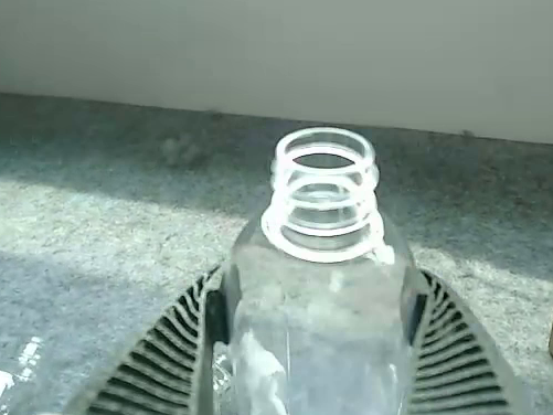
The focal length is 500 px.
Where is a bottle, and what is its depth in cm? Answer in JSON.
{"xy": [321, 289], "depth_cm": 10.0}
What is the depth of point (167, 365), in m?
0.087
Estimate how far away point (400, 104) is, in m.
0.450
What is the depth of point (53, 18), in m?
0.506
